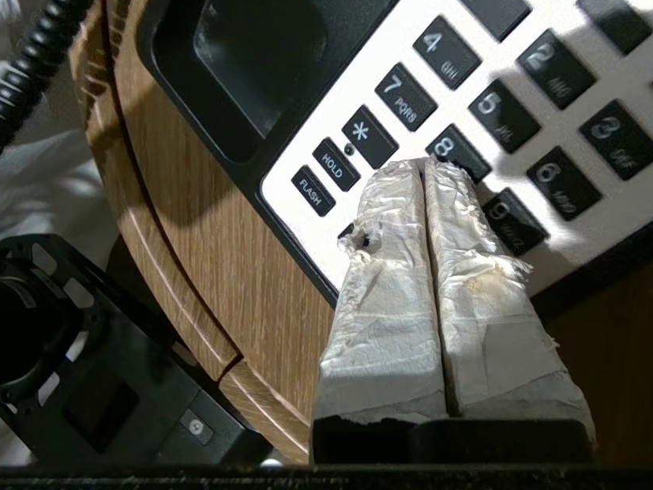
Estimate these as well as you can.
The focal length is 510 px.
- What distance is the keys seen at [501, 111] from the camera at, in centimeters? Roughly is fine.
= 12
